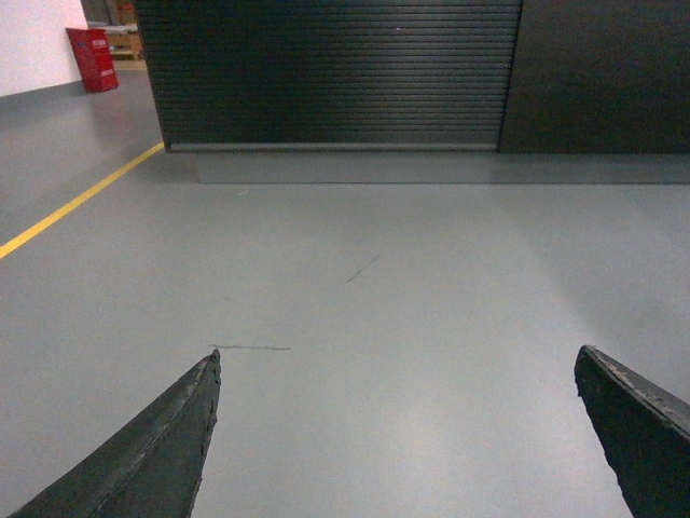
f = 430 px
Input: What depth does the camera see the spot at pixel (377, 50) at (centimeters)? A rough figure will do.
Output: approx. 157 cm
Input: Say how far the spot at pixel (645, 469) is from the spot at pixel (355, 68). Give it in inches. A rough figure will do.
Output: approx. 67 in
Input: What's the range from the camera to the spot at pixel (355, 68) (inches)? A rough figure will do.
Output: approx. 63 in
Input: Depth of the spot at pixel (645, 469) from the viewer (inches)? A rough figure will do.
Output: approx. 3 in
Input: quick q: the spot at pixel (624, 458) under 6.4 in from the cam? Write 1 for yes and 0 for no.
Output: 1
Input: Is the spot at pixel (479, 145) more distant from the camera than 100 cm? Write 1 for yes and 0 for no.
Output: 1
